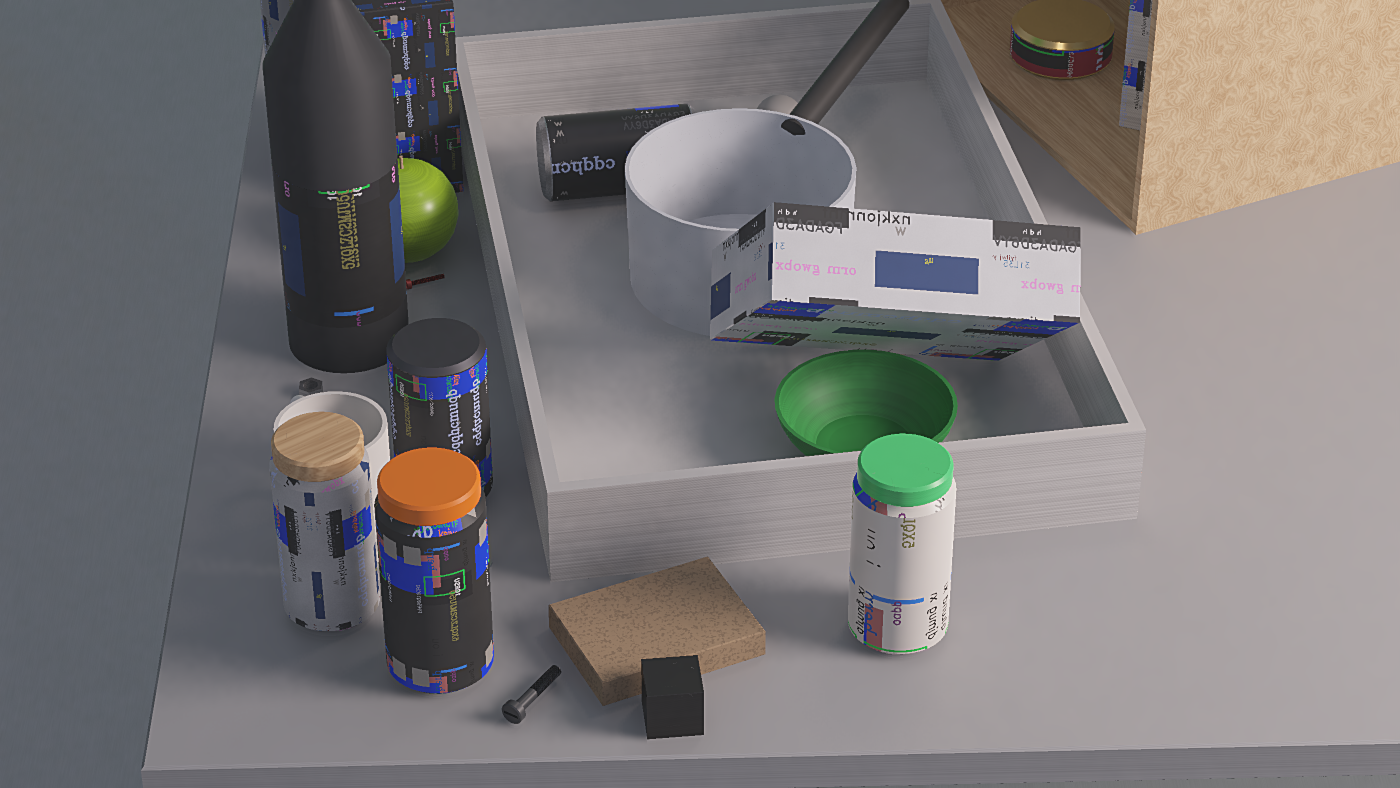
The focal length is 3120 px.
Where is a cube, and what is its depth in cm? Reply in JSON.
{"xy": [672, 697], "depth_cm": 191.6}
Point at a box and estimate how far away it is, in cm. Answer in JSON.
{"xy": [894, 282], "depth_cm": 207.2}
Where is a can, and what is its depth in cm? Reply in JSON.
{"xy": [593, 149], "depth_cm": 238.9}
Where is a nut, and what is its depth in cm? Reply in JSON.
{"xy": [310, 386], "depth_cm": 223.0}
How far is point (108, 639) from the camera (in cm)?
324.5
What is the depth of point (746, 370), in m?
2.25
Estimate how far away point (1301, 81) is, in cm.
238.5
